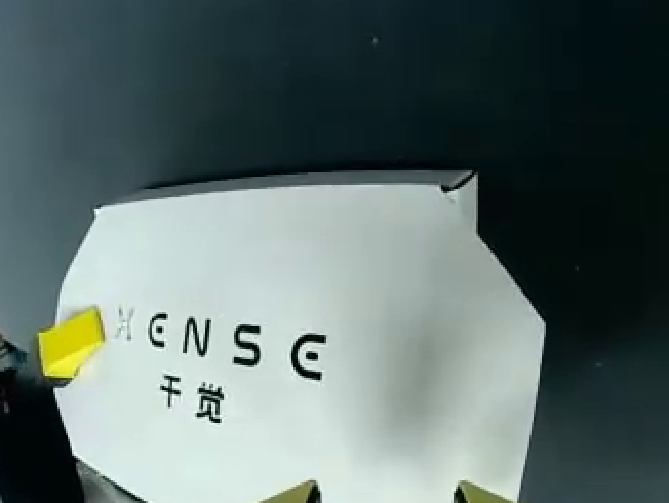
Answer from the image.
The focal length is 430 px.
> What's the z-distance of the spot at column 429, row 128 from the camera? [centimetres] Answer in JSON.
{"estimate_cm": 16.6}
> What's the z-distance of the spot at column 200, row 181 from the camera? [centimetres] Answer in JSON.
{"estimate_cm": 22.9}
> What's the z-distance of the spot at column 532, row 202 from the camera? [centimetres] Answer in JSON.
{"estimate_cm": 15.7}
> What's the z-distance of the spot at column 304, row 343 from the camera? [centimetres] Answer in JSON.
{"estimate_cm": 15.4}
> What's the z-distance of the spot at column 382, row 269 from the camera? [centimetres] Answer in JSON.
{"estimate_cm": 14.6}
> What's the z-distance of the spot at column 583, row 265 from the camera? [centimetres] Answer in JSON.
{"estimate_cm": 15.5}
